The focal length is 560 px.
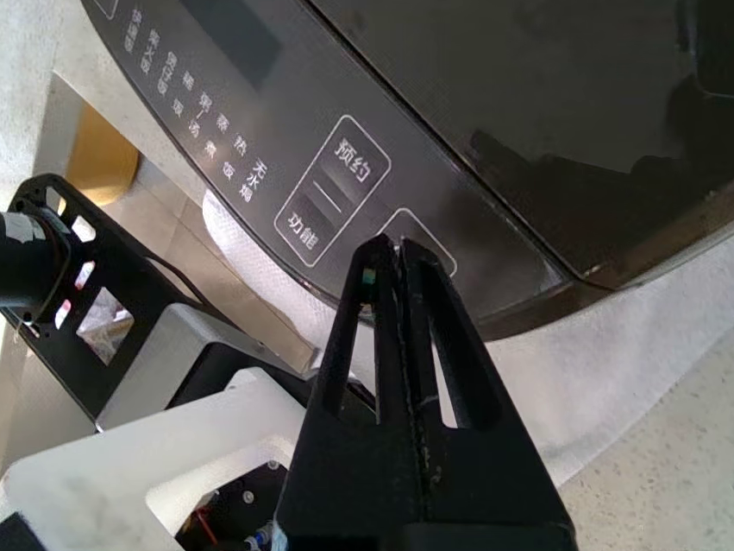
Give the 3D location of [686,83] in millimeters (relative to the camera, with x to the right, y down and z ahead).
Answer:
(61, -37, 108)

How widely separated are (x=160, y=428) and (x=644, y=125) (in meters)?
0.275

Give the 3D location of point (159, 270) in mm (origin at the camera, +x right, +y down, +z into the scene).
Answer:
(-164, -4, 429)

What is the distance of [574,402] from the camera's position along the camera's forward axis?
0.326 meters

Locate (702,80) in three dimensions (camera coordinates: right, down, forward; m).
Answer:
(0.063, -0.037, 0.106)

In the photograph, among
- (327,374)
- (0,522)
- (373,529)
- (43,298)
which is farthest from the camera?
(43,298)

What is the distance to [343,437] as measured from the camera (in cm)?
7.9

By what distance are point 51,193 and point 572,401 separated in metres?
0.443

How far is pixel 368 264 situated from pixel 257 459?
0.862 ft

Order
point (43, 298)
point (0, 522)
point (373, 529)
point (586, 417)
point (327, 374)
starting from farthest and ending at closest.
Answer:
point (43, 298) → point (586, 417) → point (0, 522) → point (327, 374) → point (373, 529)

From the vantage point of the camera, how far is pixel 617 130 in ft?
0.382

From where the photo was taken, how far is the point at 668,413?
0.309m

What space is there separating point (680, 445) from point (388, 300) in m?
0.275

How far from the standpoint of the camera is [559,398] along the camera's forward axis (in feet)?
1.079

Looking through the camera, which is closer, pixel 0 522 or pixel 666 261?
pixel 666 261

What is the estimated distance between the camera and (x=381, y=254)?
12.3cm

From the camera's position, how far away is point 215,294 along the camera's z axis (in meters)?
0.446

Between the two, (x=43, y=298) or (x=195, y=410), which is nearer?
(x=195, y=410)

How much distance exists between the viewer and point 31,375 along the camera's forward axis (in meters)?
0.635

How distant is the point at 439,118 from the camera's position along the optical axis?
13.6 cm

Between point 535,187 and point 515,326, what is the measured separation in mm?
38

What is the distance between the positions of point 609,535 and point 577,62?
1.019ft

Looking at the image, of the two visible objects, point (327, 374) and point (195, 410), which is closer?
point (327, 374)
